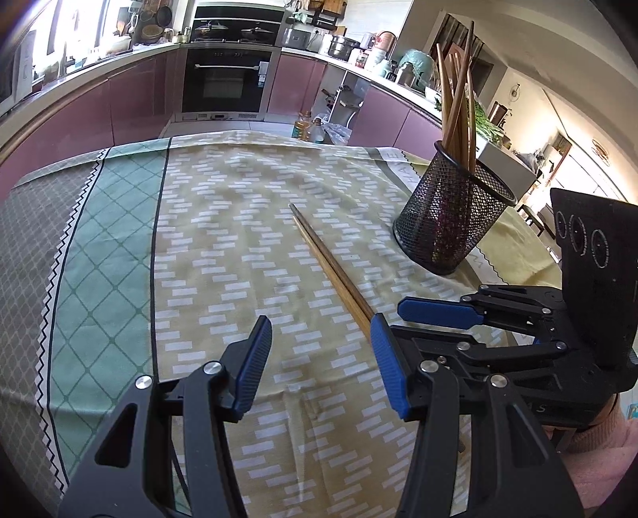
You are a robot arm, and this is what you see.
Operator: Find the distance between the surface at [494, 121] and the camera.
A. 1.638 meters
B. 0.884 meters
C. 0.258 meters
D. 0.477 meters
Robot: B. 0.884 meters
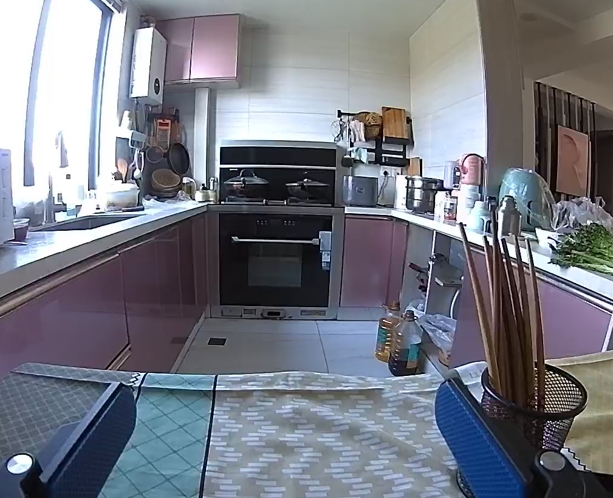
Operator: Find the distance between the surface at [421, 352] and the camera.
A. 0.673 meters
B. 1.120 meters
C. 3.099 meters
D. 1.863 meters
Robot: D. 1.863 meters
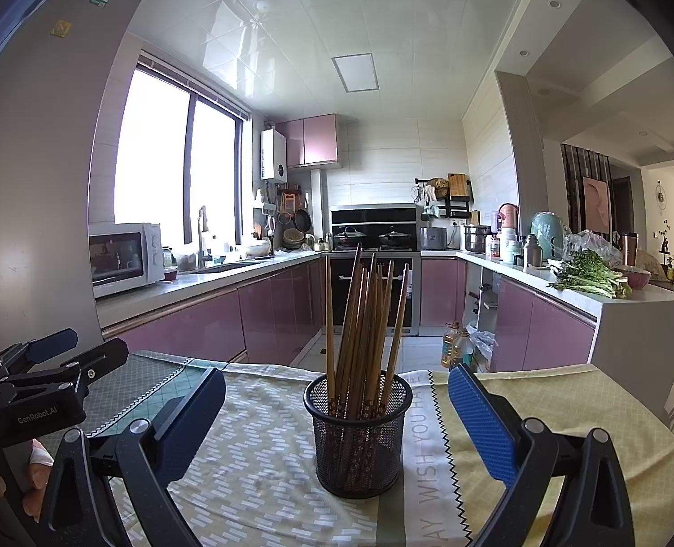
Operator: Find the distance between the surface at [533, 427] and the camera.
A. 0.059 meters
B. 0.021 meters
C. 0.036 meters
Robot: A. 0.059 meters
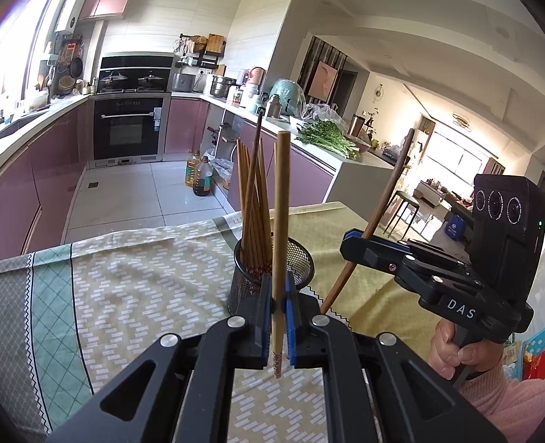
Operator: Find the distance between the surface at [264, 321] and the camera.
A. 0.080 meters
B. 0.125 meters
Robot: A. 0.080 meters
